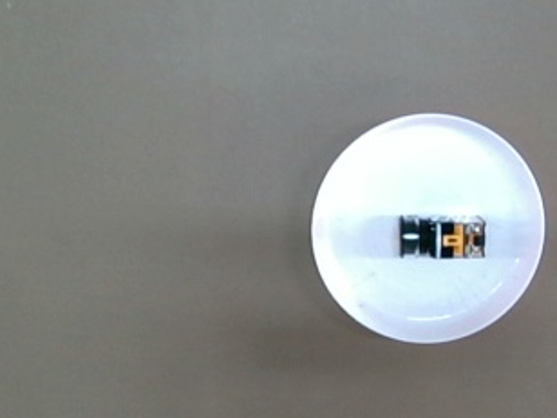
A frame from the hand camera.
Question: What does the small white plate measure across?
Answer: approx. 18.5cm

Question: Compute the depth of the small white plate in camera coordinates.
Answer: approx. 56.2cm

